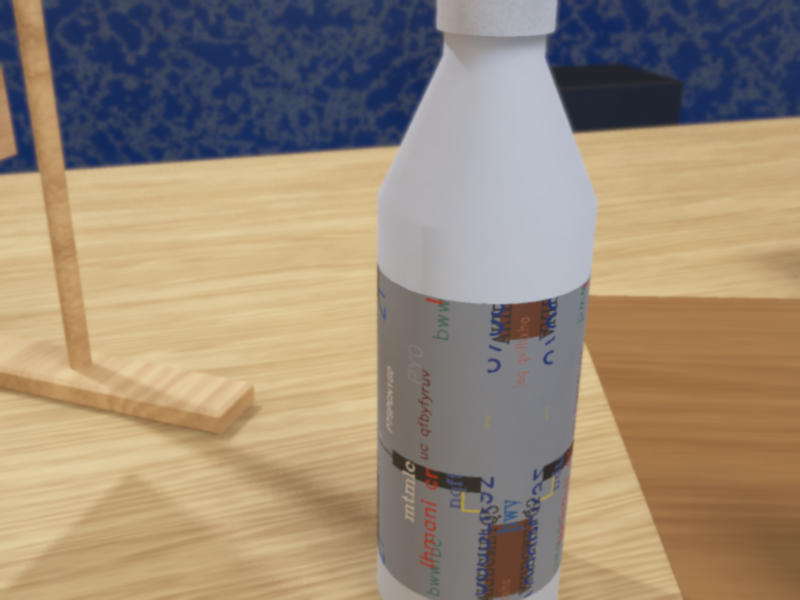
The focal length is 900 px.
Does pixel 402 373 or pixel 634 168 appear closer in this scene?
pixel 402 373

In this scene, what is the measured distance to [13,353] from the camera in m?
0.42

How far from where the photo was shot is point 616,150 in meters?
0.83

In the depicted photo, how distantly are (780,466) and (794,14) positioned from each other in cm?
347.1

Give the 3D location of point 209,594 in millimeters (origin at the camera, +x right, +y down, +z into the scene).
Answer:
(-62, 95, 291)

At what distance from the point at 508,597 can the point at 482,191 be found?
12.5 centimetres

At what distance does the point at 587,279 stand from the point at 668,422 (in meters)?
0.17

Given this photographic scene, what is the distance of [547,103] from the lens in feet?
0.74

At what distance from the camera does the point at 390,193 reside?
9.28 inches

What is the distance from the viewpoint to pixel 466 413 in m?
0.24

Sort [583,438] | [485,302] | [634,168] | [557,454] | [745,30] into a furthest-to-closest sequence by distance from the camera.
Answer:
[745,30] → [634,168] → [583,438] → [557,454] → [485,302]

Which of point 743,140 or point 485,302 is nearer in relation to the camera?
point 485,302

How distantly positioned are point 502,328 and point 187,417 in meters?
0.19

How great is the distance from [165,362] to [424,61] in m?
3.00

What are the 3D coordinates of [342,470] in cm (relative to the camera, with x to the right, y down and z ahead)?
(-2.3, 6.8, 35.6)

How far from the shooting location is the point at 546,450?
251 millimetres

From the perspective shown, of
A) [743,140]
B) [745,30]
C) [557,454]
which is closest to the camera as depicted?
[557,454]

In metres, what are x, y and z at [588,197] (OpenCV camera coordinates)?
(0.049, -0.027, 0.234)

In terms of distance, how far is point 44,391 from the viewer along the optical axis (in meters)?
0.40

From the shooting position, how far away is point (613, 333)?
18.58 inches

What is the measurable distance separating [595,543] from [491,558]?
0.07 meters

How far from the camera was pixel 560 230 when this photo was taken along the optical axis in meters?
0.22

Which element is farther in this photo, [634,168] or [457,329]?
[634,168]
